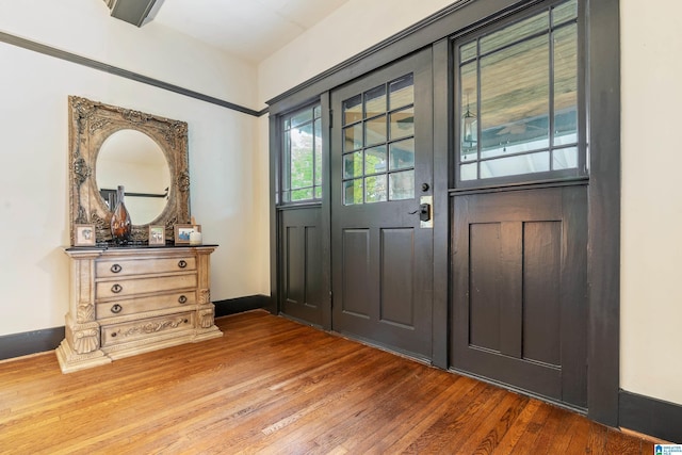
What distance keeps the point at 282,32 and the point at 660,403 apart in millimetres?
3814

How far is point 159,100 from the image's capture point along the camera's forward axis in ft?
9.91

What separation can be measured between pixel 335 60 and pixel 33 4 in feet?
7.72

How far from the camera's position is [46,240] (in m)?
2.42

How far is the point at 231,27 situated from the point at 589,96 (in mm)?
3024

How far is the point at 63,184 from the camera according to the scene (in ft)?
8.21

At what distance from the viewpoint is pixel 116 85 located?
278 cm

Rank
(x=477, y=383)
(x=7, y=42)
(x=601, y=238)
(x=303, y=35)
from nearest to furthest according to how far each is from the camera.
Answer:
(x=601, y=238) < (x=477, y=383) < (x=7, y=42) < (x=303, y=35)

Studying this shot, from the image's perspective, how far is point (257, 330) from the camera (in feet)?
9.68

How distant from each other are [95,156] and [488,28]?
316cm

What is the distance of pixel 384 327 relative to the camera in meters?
2.46

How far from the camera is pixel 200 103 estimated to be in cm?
330

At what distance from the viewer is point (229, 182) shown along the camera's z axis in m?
3.54

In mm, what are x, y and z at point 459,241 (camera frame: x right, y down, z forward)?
(786, 92, 2059)

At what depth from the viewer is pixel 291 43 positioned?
3285 mm

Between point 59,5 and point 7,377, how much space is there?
278cm

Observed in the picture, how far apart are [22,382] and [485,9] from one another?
3671 millimetres

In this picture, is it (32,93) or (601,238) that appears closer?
(601,238)

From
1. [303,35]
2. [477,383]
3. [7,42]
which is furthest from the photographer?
[303,35]

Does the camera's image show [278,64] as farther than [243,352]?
Yes

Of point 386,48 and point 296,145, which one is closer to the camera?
point 386,48

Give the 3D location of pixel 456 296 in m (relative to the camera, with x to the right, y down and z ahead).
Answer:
(0.77, 0.46, 2.07)

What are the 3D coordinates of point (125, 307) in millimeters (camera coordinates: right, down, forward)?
(-1704, 631, 2457)
